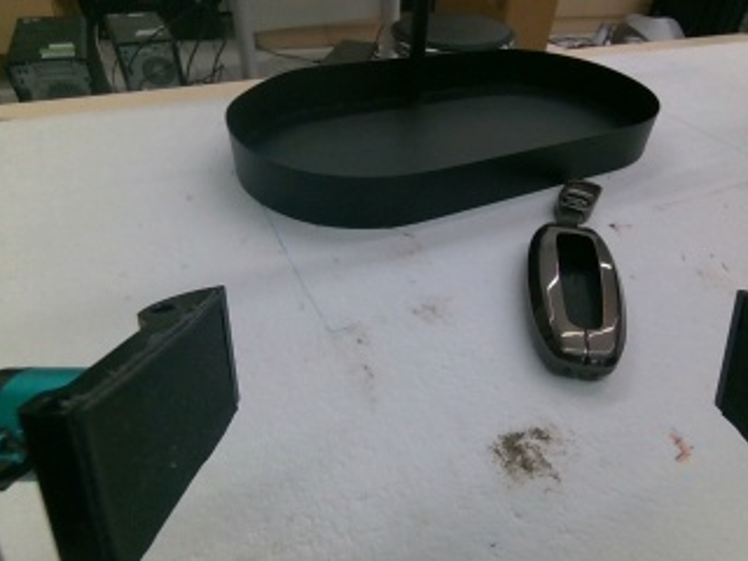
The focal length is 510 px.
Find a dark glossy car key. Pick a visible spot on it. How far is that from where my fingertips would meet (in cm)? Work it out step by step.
Where the fingertips would meet: at (468, 314), depth ≈ 11.4 cm
Dark glossy car key: at (576, 286), depth ≈ 22.0 cm
Forward = object depth − fingertip depth = 22.0 − 11.4 = 10.6 cm
Right of the fingertips ≈ 5.6 cm
Down from the fingertips ≈ -0.5 cm
Straight-line distance = √(forward² + right² + down²) = √(10.6² + 5.6² + (-0.5)²) = 12.0 cm
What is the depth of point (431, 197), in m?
0.264
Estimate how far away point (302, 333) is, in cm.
20.6
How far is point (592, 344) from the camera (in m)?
0.195
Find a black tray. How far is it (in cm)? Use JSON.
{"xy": [389, 143], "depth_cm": 33.8}
